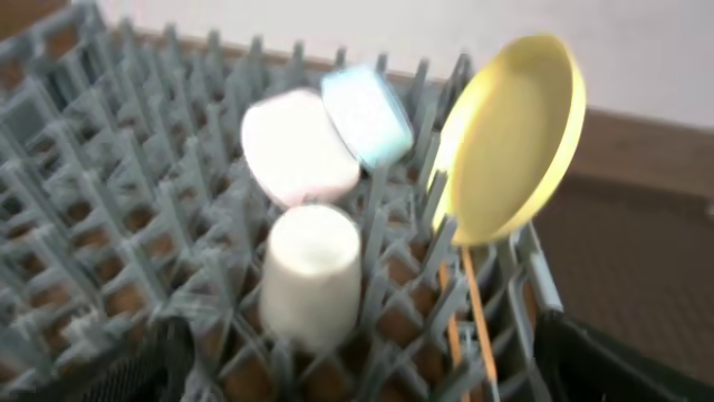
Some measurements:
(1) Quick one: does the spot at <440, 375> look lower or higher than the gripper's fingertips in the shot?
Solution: lower
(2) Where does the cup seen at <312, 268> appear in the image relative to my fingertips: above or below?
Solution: above
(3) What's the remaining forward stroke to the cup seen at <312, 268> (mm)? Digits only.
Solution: 102
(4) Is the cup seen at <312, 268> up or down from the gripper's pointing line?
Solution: down
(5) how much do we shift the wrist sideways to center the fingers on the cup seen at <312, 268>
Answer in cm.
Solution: left 2.7
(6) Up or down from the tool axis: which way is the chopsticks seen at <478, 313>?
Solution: down
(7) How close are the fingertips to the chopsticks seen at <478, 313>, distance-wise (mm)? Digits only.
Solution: 237
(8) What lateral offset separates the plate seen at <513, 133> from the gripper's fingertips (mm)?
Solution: right 133
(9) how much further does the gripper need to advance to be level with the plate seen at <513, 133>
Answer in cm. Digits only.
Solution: 23.4
